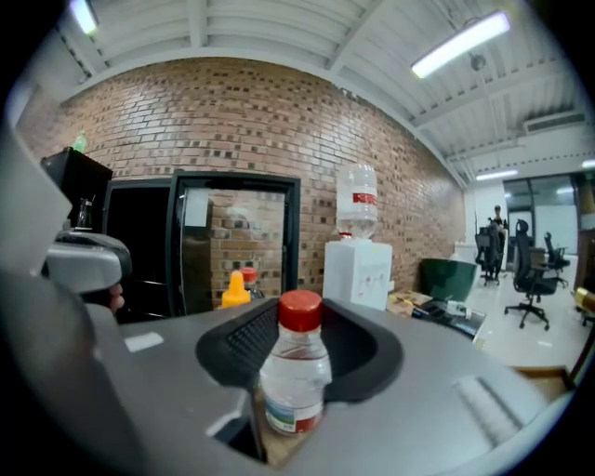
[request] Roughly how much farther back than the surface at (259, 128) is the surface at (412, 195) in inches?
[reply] 21.7 in
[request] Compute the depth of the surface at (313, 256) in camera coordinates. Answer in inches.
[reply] 36.6 in
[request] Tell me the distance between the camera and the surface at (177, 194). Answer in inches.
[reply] 12.3 in
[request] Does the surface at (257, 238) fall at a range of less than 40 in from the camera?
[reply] yes
